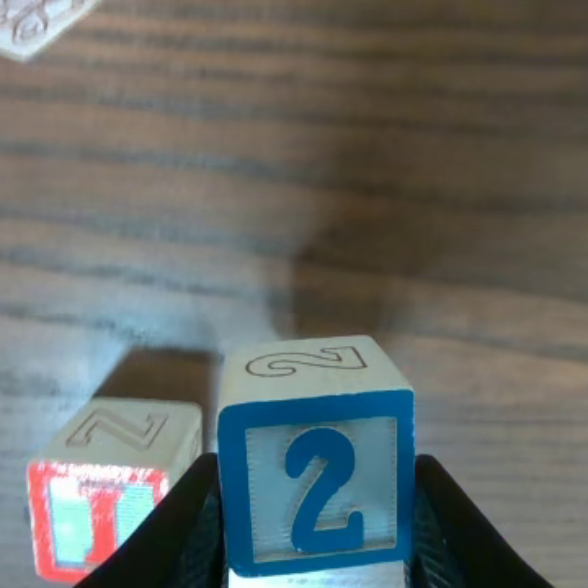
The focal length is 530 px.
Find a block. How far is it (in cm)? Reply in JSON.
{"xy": [316, 440], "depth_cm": 7.8}
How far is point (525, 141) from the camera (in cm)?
11.8
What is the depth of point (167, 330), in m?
0.13
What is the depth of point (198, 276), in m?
0.13
